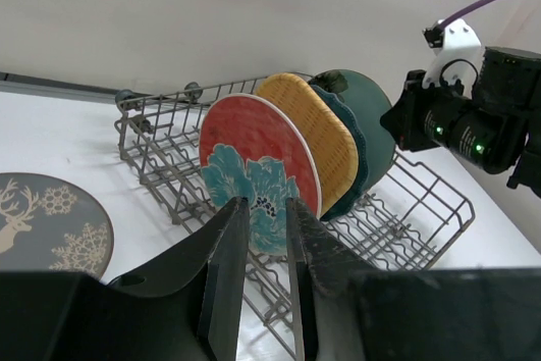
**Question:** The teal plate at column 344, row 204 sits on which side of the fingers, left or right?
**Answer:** right

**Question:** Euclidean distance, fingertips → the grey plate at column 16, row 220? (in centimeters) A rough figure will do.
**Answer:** ~43 cm

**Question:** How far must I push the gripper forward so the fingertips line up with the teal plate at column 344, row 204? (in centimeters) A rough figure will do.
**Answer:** ~22 cm

